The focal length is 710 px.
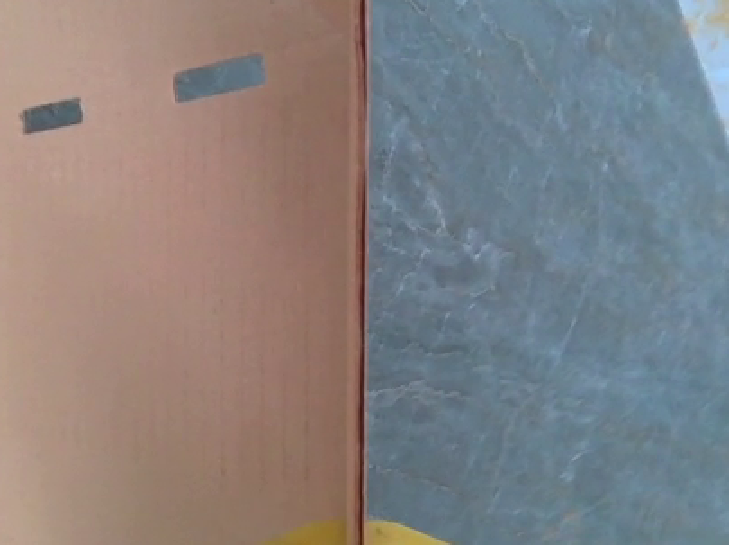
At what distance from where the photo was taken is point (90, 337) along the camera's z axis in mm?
154

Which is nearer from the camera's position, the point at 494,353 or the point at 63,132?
the point at 63,132

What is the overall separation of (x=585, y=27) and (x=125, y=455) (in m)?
0.28

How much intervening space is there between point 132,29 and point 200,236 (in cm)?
4.4

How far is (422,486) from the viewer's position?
0.27m

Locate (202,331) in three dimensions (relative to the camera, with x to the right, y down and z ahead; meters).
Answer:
(-0.032, 0.012, 0.140)

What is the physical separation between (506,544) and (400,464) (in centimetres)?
8.2

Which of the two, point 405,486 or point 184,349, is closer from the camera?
point 184,349

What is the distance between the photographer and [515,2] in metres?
0.30

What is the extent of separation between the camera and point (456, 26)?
0.896 ft

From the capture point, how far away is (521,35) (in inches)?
11.81

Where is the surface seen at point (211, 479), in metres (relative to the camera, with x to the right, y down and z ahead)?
(-0.030, 0.041, 0.138)

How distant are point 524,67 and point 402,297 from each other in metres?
0.12

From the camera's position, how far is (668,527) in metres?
0.41

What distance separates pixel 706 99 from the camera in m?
0.42

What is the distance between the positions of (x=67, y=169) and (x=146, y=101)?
0.03 m

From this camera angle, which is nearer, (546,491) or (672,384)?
(546,491)

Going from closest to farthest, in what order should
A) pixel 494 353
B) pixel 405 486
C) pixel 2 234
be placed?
pixel 2 234
pixel 405 486
pixel 494 353

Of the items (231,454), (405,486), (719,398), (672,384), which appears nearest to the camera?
(231,454)

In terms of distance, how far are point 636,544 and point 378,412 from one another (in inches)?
8.64

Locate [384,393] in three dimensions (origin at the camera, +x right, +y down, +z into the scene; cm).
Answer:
(0.7, 4.4, 25.4)

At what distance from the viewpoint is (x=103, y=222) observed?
0.15 metres

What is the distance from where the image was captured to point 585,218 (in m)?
0.34
